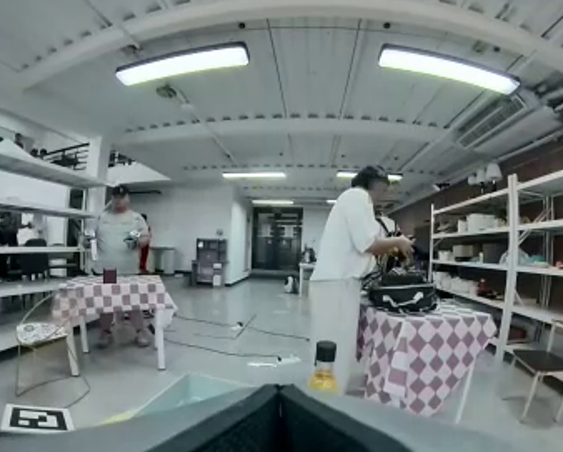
Pixel [398, 386] sits 85cm from the camera.
In camera coordinates, pixel [62, 159] has a depth of 567cm.
Ranking pixel [145, 337] and pixel [87, 306] by depth, the farther comes out as pixel [145, 337].
In camera coordinates, pixel [194, 326] has a depth of 295cm.
Going straight from pixel [398, 386] to pixel [87, 306] covers 203cm.
Seen from the camera, pixel [470, 324] lies at a depth of 98cm.
In camera coordinates, pixel [338, 241] has a depth of 131cm.
